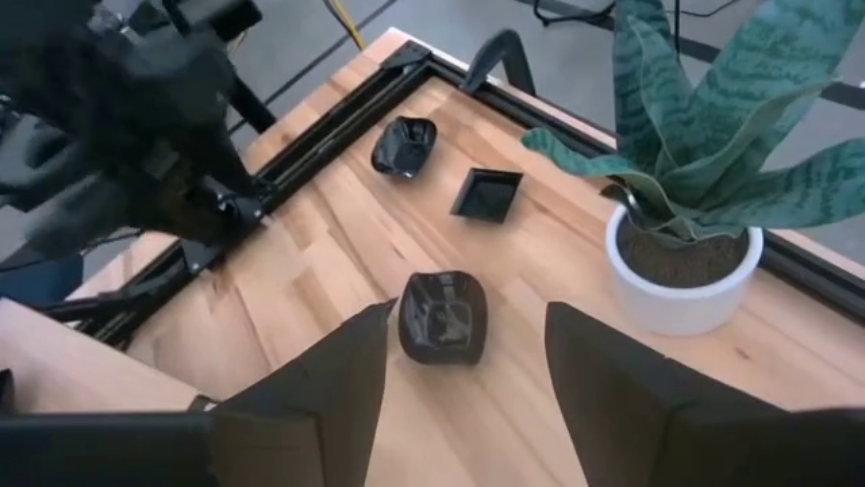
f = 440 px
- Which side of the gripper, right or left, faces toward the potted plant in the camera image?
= right
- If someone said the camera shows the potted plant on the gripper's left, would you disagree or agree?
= disagree
